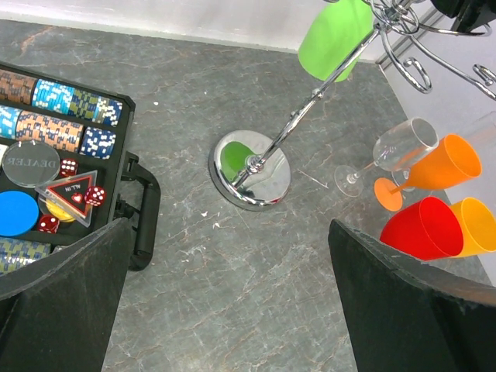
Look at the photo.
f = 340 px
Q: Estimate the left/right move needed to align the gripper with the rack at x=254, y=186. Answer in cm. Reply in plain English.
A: The left/right displacement of the rack relative to the tool tip is 3.3 centimeters right.
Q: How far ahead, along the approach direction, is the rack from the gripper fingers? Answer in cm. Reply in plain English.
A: The along-axis distance from the fingertips to the rack works out to 26.2 centimeters.
